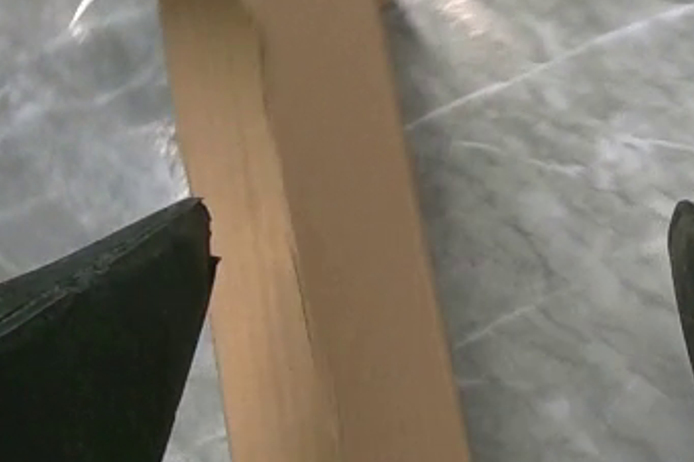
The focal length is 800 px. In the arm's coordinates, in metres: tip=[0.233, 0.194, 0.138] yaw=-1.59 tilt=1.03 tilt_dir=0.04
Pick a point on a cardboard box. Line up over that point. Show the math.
Cardboard box: at (314, 66)
Spot straight below the gripper: (494, 231)
Offset right in the image ≈ -0.028 m
Offset up in the image ≈ 0.032 m
Image right, in the arm's axes = (cos(yaw), sin(yaw)) = (cos(-1.59), sin(-1.59)) = (-0.019, -1.000)
Image up, in the arm's axes = (-sin(yaw), cos(yaw)) = (1.000, -0.019)
Move = offset right * image right + offset up * image up = -0.028 * (-0.019, -1.000) + 0.032 * (1.000, -0.019) = (0.033, 0.027) m
Target = tip + move = (0.233, 0.194) + (0.033, 0.027) = (0.266, 0.221) m
Length of the move = sqrt(0.033^2 + 0.027^2) = 0.043 m
Lined up already (within 0.02 m)? 0.043 >= 0.02, so no
